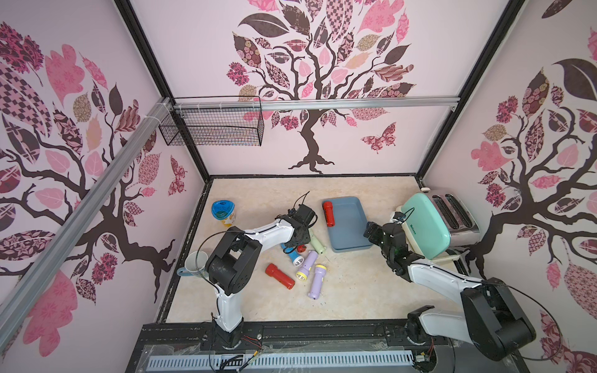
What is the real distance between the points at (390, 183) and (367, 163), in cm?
16.1
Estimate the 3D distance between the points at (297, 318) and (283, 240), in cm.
33.0
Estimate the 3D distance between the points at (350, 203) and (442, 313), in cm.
60.2
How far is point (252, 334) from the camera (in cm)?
75.0
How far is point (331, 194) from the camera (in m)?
1.164
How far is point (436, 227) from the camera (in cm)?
81.6
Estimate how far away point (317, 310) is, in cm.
81.2
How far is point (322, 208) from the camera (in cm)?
106.0
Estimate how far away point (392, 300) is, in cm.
82.8
